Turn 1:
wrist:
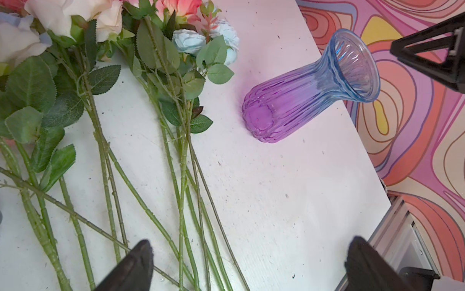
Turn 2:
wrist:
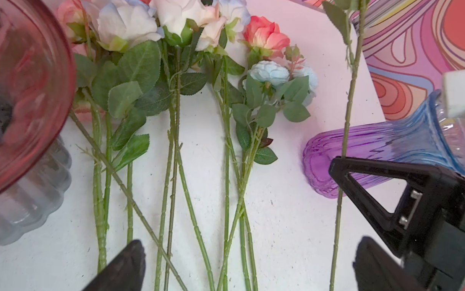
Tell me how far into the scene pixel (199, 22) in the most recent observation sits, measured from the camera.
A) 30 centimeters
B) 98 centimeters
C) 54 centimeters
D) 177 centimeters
A)
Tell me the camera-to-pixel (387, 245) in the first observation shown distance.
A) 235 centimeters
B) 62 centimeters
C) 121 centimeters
B)
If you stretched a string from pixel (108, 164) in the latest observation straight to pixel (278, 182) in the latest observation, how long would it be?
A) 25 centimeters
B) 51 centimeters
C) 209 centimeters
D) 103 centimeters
A)
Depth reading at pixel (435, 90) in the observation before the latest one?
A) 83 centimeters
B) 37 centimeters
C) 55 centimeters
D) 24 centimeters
C)
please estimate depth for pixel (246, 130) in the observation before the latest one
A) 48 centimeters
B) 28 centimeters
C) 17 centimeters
A)
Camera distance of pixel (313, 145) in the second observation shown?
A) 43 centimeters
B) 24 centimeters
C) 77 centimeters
A)
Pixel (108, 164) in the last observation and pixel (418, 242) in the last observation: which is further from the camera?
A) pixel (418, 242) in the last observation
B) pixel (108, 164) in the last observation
B)
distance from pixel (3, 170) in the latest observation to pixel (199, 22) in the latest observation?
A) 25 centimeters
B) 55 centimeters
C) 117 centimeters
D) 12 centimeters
A)
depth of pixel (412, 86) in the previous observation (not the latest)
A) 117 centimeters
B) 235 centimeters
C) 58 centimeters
C)
